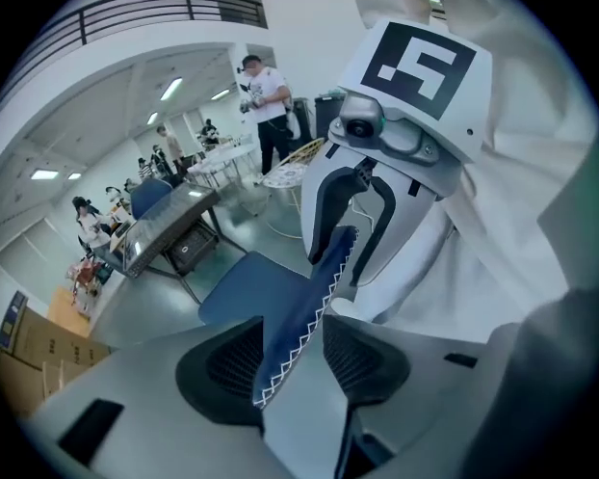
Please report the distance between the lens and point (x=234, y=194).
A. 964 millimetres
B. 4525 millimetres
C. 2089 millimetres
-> C
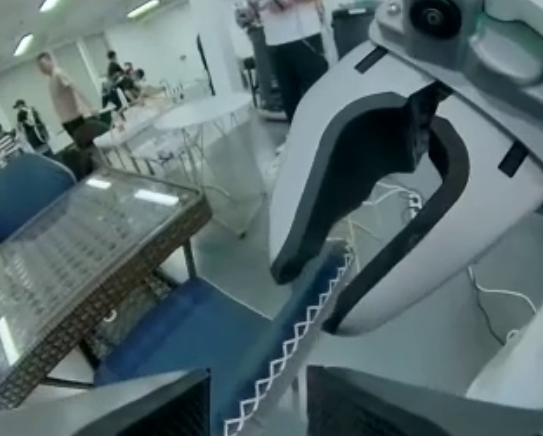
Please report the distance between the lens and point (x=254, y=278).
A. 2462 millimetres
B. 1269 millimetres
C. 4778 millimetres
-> B
